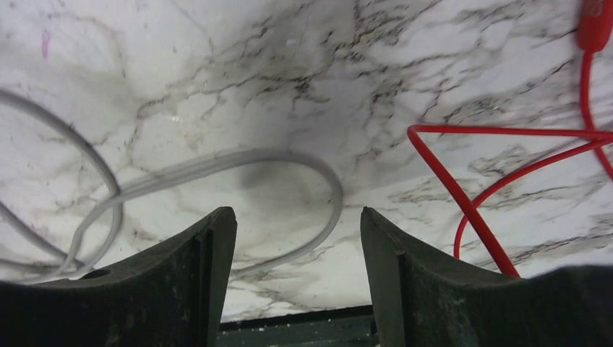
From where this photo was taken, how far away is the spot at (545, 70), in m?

0.119 meters.

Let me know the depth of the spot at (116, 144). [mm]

144 millimeters.

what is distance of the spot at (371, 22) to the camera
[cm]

10.9 centimeters.

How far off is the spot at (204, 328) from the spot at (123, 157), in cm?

9.3 centimeters.

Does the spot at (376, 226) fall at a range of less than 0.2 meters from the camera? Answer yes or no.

Yes.

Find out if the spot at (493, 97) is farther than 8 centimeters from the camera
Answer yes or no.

Yes.

